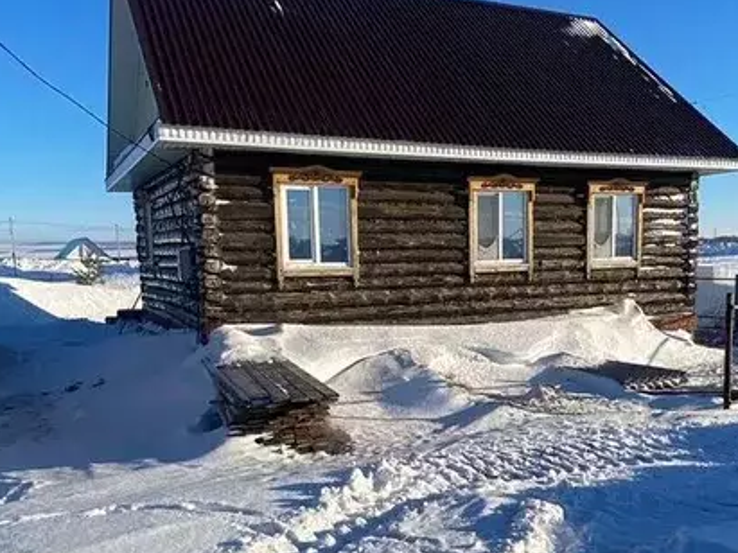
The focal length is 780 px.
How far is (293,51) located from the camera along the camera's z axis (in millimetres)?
13214

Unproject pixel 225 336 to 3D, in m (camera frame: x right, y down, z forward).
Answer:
(-1.90, 0.83, 10.67)

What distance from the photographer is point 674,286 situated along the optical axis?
1469 cm

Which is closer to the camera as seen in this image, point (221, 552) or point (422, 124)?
point (221, 552)

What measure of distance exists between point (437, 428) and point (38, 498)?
13.7 feet

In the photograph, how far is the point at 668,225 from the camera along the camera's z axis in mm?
14553

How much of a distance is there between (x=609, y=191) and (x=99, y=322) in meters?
16.3

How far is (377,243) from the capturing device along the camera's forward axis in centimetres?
1221

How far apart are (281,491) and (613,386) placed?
614 cm

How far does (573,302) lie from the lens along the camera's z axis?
44.9 ft

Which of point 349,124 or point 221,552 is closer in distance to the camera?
point 221,552

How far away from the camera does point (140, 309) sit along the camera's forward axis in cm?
1740

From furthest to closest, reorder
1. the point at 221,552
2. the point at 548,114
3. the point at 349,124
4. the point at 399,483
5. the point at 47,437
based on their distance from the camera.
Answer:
the point at 548,114, the point at 349,124, the point at 47,437, the point at 399,483, the point at 221,552

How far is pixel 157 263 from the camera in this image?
15.5m

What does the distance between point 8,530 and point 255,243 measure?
20.2ft

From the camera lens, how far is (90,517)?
6000mm

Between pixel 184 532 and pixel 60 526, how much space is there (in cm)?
94

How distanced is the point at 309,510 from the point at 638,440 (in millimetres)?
3992

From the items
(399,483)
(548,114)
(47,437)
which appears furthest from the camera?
(548,114)

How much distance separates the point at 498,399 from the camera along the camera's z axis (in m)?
9.98

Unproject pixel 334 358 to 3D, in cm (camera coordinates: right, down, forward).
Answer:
(-44, 117, 1098)

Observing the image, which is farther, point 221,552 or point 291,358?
point 291,358

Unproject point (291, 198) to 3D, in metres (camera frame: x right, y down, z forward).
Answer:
(-1.08, -1.12, 11.67)
